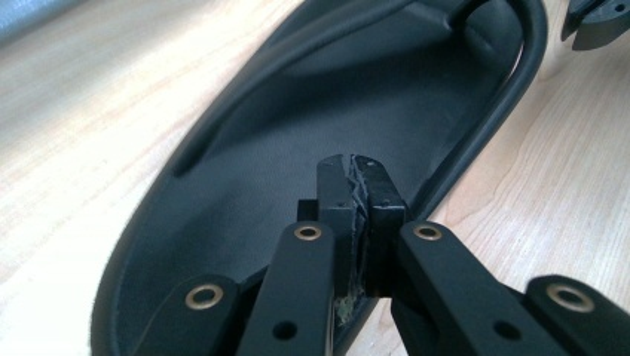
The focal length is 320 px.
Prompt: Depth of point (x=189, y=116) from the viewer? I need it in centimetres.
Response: 15.3 cm

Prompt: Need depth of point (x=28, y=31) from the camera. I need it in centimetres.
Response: 15.2 cm

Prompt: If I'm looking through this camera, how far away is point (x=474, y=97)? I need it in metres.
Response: 0.186 m

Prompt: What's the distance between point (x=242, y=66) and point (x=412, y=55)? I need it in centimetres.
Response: 9.6 cm

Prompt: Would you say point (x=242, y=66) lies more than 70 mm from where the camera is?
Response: yes

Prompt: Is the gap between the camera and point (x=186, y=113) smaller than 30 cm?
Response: yes

